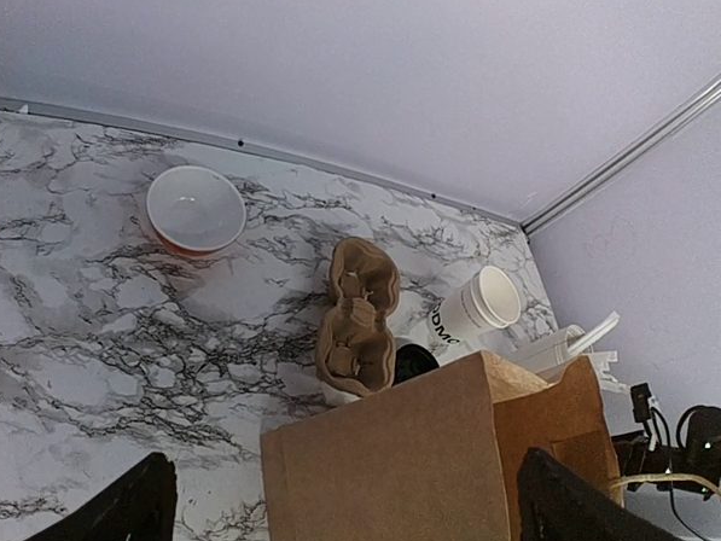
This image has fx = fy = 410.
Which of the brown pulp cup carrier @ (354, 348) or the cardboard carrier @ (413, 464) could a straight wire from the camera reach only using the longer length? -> the brown pulp cup carrier
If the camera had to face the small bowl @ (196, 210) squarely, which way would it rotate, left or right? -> left
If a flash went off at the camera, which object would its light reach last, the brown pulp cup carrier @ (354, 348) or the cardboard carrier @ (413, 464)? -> the brown pulp cup carrier
